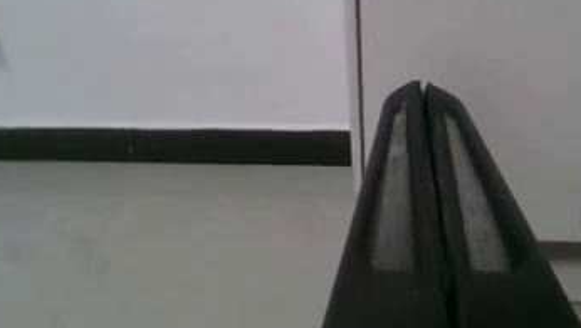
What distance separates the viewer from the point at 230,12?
0.632 meters

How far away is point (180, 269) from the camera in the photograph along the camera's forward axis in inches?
26.50

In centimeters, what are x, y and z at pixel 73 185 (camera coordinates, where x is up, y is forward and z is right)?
(-2.7, 77.9, -28.5)

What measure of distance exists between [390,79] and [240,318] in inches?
13.58

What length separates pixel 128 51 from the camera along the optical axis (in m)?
0.686

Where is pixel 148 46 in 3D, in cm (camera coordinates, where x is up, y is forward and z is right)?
(14.2, 67.8, -16.8)

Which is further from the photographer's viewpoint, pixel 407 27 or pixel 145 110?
pixel 145 110

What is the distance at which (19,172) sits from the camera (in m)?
0.809

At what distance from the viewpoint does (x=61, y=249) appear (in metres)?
0.714

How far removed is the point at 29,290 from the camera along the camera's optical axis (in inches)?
26.94

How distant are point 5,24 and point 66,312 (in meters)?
0.340

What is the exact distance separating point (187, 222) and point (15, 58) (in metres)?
0.290

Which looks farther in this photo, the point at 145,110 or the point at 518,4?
the point at 145,110

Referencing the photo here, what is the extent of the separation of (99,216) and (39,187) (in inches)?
4.24

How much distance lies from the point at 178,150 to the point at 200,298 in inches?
8.31

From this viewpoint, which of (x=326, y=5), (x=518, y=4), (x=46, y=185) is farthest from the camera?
(x=46, y=185)

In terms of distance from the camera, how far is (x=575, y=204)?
1.532ft

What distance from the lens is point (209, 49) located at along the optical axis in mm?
668

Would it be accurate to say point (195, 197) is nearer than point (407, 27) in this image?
No

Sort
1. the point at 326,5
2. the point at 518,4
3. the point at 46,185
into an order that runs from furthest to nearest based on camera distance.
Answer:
1. the point at 46,185
2. the point at 326,5
3. the point at 518,4

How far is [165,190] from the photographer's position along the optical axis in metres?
0.752

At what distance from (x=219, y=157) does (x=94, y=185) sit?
0.167 metres

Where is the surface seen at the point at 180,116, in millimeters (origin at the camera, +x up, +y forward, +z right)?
(62, 738, -141)
